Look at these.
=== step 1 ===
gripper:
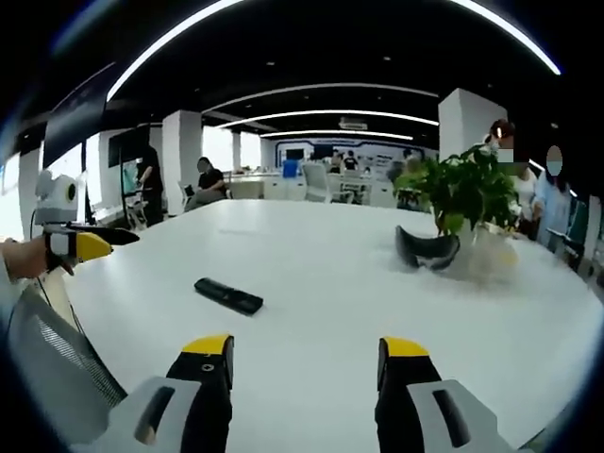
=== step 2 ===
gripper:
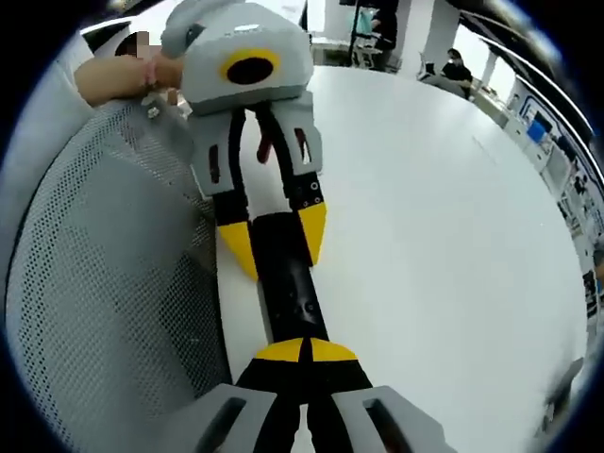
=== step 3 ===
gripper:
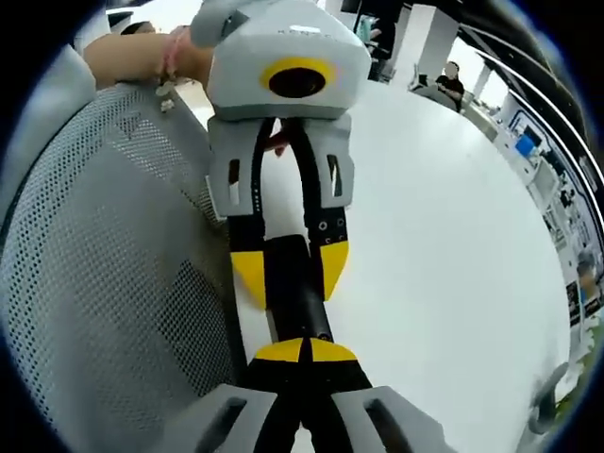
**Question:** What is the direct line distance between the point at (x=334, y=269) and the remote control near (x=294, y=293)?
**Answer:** 3cm

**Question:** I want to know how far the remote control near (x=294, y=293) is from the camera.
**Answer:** 14cm

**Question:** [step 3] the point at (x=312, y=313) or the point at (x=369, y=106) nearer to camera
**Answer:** The point at (x=312, y=313)

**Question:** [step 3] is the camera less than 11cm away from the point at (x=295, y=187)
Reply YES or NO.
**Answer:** NO

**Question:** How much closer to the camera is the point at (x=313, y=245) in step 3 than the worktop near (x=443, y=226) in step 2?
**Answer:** 4cm

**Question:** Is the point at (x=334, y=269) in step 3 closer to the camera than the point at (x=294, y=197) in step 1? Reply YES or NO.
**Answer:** YES

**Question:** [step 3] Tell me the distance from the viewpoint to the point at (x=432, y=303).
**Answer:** 16cm

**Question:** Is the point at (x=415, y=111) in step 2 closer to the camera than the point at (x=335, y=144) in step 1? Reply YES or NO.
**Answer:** YES

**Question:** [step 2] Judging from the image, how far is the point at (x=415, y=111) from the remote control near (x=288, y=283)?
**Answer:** 46cm

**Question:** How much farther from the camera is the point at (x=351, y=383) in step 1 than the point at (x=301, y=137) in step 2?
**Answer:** 6cm

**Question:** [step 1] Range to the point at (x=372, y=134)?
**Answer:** 483cm

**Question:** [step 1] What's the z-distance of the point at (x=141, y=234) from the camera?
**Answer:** 67cm

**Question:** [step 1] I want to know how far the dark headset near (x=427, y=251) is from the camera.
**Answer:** 44cm

